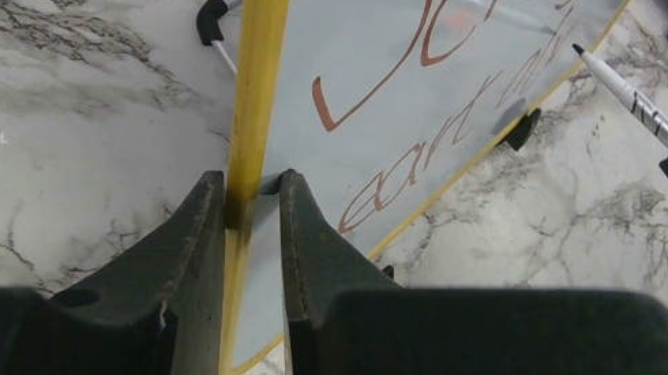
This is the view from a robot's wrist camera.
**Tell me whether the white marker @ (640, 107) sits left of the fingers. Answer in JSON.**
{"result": false}

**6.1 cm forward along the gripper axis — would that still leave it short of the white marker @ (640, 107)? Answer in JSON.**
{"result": true}

